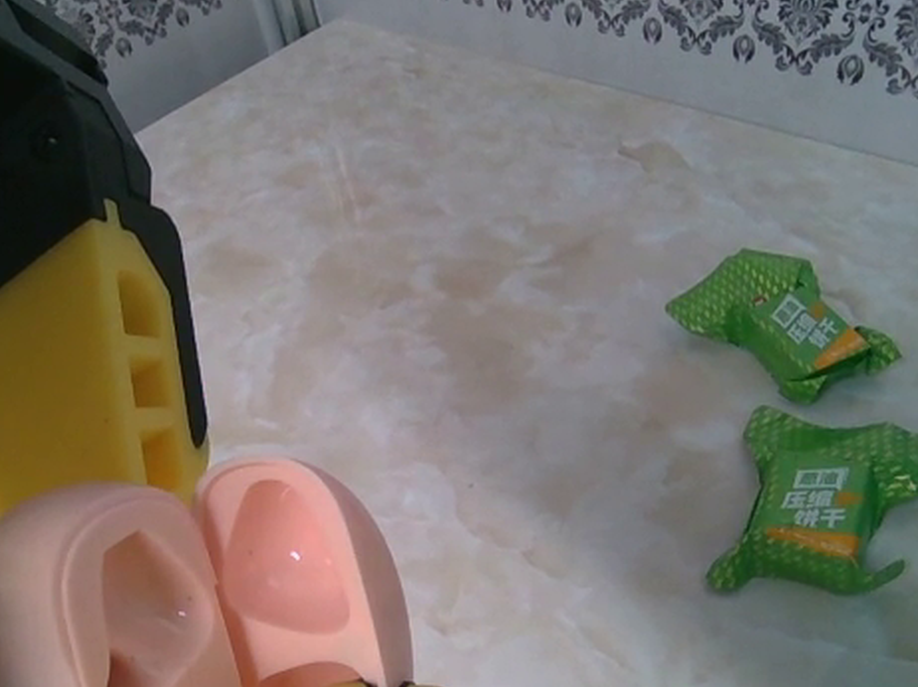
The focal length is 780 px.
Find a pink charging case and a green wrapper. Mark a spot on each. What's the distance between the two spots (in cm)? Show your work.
Pink charging case: at (128, 628), depth ≈ 8.4 cm
Green wrapper: at (758, 304), depth ≈ 34.1 cm
Difference across the image ≈ 20.6 cm
Depth difference = 34.1 - 8.4 = 25.7 cm
Distance = sqrt(difference across the image^2 + depth difference^2) = sqrt(20.6^2 + 25.7^2) = 32.9 cm
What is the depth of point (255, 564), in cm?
8.9
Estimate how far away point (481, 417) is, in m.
0.353
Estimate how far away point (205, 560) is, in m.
0.089
